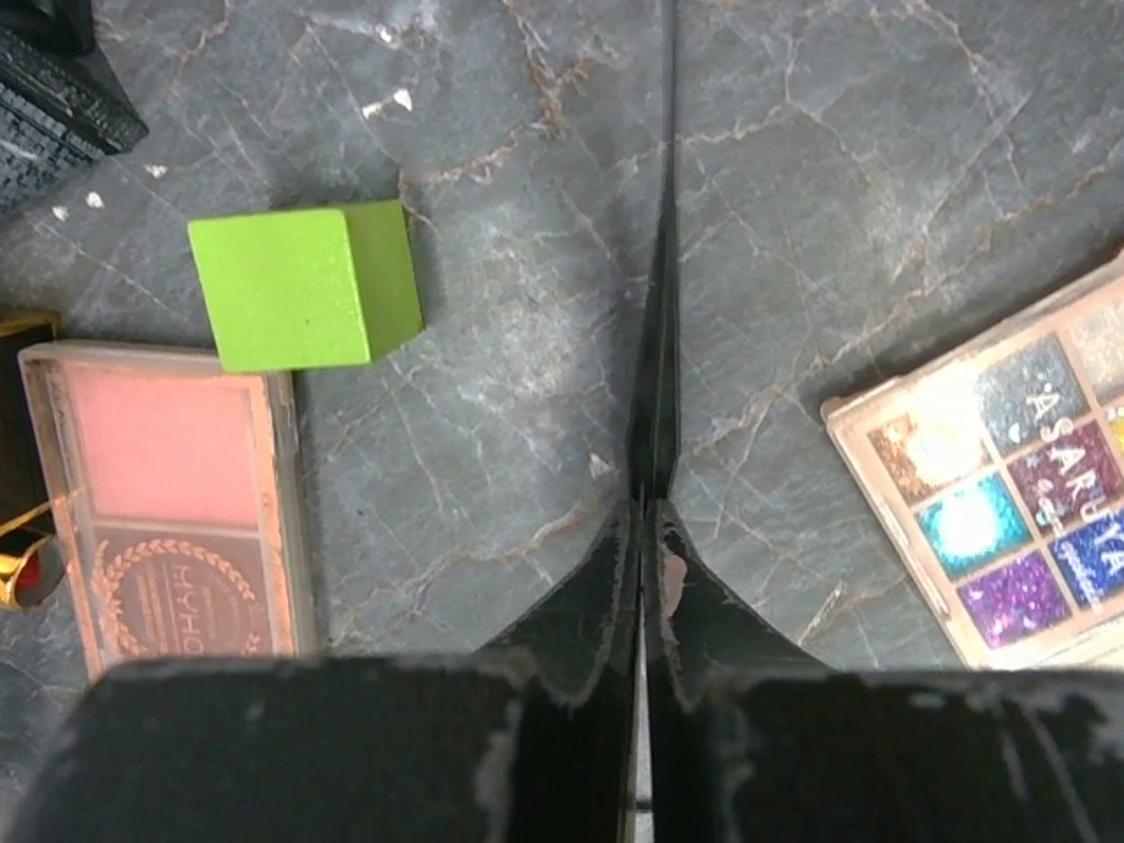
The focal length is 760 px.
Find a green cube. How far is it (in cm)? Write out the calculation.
Location: (308, 271)
Opposite edges: (207, 299), (413, 277)
Apparent size = √((413 - 207)² + (299 - 277)²) = 207 px
Actual size ≈ 3.2 cm
Depth = focal length · actual size / apparent size = 760 · 3.2 / 207 = 11.7 cm
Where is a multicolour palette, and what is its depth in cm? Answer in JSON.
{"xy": [1082, 461], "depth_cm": 14.1}
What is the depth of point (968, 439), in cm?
13.9
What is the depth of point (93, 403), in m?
0.140
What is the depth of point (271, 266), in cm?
11.5
